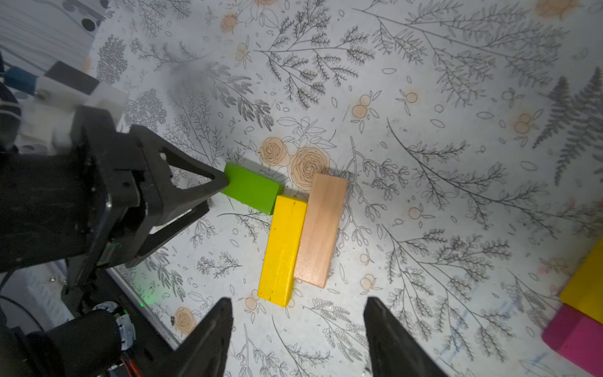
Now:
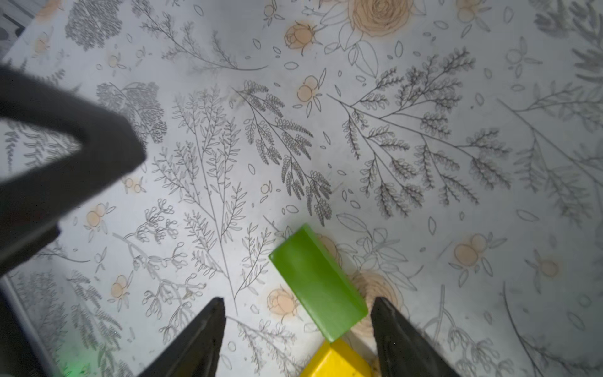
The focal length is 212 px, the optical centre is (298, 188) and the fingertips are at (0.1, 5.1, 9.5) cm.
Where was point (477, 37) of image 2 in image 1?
out of view
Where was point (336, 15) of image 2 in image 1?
[246, 1]
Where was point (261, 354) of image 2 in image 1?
[253, 229]
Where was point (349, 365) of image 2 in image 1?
[291, 199]
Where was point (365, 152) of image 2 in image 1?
[283, 75]
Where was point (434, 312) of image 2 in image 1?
[350, 156]
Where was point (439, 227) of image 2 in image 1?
[338, 101]
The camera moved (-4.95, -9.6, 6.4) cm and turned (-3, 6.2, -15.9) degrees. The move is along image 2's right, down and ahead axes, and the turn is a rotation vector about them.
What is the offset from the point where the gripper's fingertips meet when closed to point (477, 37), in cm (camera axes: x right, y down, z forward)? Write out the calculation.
In image 1: out of view, so can't triangulate
Depth ≈ 12.9 cm
Right of the camera ≈ 11.0 cm
Down from the camera ≈ -8.6 cm
Offset = (right, down, depth) - fingertips = (11.0, -8.6, 12.9) - (0.1, 5.1, 9.5) = (10.9, -13.7, 3.4) cm
Between the fingers? no
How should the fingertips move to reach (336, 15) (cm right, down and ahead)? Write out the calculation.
In image 1: (246, 1)
Lens distortion: small, but non-square pixels can throw off triangulation
Depth ≈ 14.3 cm
Right of the camera ≈ 2.6 cm
Down from the camera ≈ -10.9 cm
Offset = (right, down, depth) - fingertips = (2.6, -10.9, 14.3) - (0.1, 5.1, 9.5) = (2.5, -16.0, 4.8) cm
Between the fingers? no
